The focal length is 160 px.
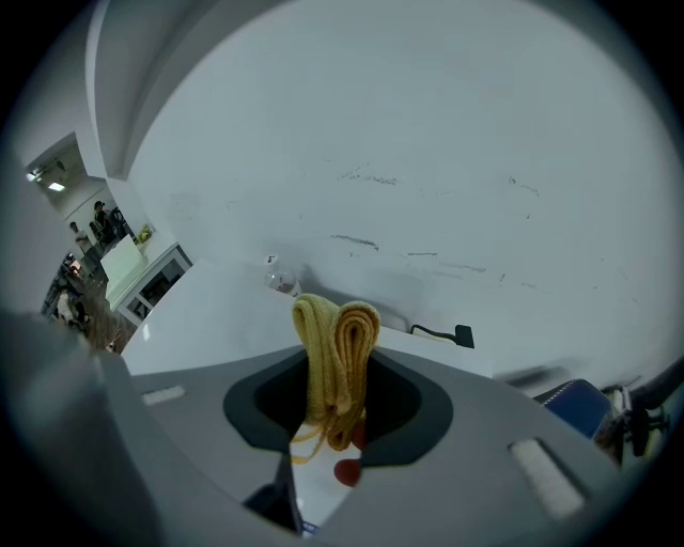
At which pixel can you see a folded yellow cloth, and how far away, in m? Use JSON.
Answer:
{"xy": [339, 338], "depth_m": 0.082}

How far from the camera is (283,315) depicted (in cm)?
15.9

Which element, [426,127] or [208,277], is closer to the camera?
[426,127]

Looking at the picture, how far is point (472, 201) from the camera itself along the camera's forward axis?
0.15 metres

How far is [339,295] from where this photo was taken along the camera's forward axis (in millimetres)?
374

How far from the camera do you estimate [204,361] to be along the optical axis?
12.1 centimetres

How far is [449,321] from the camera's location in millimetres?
289

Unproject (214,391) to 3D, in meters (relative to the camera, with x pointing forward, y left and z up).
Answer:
(0.042, 0.048, -0.045)

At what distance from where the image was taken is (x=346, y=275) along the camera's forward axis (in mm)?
316

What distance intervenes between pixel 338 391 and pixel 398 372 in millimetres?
36

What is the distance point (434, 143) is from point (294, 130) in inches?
6.70

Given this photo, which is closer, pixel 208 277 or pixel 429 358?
pixel 429 358

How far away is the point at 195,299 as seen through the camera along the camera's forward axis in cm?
17.6

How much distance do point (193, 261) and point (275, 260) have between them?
0.96m

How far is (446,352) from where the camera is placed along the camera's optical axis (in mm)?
119

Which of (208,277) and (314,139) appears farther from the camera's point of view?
(208,277)

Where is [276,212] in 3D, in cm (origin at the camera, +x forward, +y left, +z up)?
(27.6, 12.2, 10.5)

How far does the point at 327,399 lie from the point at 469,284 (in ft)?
0.85
